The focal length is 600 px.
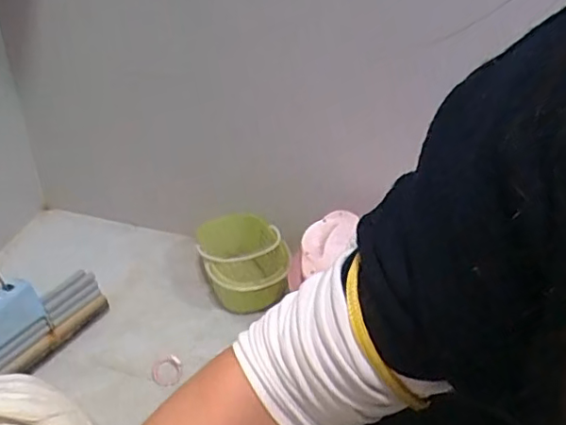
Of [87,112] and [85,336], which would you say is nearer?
[85,336]

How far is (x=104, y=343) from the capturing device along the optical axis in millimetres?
1108

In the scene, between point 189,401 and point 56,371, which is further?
point 56,371

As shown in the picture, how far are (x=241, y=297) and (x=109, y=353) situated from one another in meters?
0.272

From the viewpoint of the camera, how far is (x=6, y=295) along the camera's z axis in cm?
100.1

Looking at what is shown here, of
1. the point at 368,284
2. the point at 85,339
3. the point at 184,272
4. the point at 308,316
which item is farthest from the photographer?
the point at 184,272

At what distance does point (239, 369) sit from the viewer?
39.4cm

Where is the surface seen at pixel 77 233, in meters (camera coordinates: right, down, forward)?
(-0.464, 0.048, 1.359)

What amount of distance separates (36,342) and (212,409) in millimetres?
783

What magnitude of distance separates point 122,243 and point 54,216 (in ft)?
0.590

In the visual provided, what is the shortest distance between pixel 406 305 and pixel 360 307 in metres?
0.030

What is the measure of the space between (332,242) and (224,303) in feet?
0.954

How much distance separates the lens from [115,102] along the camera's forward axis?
143.4cm

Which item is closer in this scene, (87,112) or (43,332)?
(43,332)

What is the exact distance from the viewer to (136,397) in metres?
1.025

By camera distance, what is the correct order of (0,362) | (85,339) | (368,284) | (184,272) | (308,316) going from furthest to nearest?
1. (184,272)
2. (85,339)
3. (0,362)
4. (308,316)
5. (368,284)

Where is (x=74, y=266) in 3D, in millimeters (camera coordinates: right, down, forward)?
(-451, 117, 1298)

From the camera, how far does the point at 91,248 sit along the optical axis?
1.333 metres

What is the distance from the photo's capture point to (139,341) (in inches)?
44.42

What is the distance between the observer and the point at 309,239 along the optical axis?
42.86 inches

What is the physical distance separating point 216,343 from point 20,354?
345mm

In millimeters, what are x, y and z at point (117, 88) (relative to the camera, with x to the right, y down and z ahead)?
(-406, -304, 1472)

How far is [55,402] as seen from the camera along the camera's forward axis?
2.807 feet
